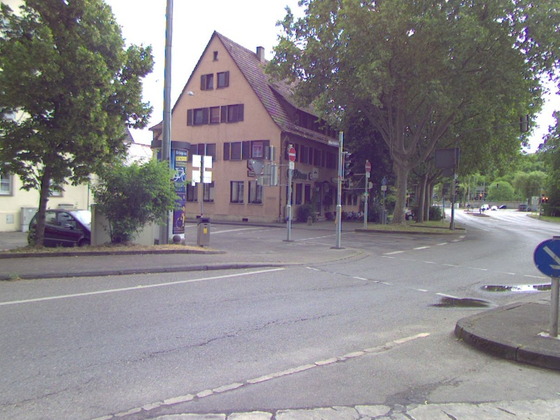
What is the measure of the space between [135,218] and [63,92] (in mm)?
3956

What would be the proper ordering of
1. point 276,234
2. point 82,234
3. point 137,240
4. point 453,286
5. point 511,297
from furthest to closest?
point 276,234 > point 82,234 > point 137,240 > point 453,286 > point 511,297

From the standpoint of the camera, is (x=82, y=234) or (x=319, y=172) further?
(x=319, y=172)

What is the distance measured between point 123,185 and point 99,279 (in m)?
4.33

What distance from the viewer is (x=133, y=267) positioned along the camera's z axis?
8.93m

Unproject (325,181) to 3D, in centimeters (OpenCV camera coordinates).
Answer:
(398, -248, 4082)

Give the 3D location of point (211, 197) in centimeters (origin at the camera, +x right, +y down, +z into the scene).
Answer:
(-551, -99, 3531)

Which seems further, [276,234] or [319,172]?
[319,172]

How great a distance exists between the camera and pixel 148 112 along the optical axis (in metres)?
11.5

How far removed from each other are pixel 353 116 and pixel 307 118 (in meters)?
4.64

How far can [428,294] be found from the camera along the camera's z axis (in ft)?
26.8

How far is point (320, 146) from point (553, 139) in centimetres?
5938

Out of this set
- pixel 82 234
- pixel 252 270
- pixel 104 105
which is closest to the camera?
pixel 252 270

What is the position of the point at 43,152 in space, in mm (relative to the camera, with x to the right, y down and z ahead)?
(-5999, -1403, 10744)

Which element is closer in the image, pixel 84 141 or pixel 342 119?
pixel 84 141

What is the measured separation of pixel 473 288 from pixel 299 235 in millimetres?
13024

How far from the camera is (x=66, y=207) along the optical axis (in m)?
23.7

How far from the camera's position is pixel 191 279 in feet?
27.8

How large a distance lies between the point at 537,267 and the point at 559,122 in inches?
3399

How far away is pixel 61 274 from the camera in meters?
8.06

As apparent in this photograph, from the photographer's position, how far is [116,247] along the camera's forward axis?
10730 mm

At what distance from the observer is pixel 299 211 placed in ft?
116

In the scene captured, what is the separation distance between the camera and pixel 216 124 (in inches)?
1373
